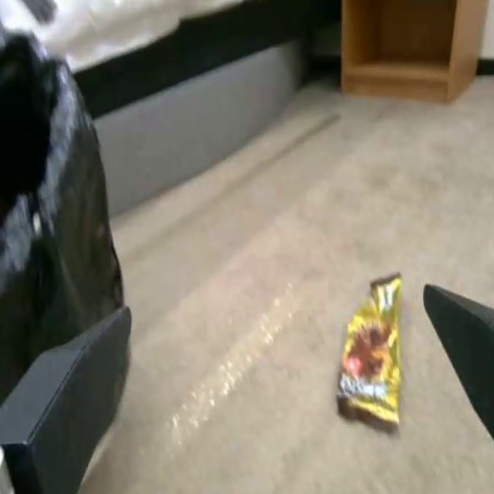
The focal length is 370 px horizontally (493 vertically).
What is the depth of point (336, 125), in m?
1.17
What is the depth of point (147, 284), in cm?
68.2
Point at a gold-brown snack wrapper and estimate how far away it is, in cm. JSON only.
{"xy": [370, 372], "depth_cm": 46.0}
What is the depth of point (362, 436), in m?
0.41
